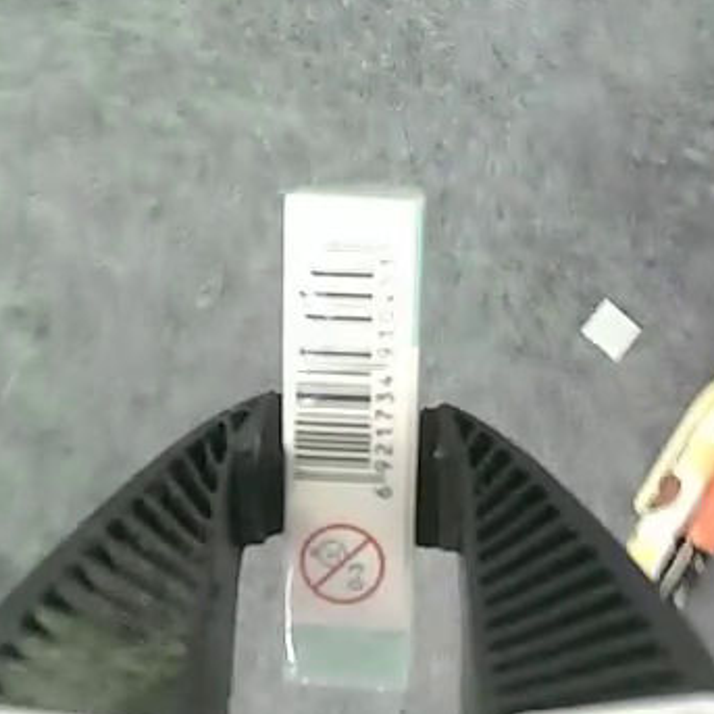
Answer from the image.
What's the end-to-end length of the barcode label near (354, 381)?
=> ~3.2 cm
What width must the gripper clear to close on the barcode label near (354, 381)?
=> ~1.2 cm
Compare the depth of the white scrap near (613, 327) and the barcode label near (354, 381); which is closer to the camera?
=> the barcode label
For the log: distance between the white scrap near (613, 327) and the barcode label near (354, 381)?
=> ~15.8 cm
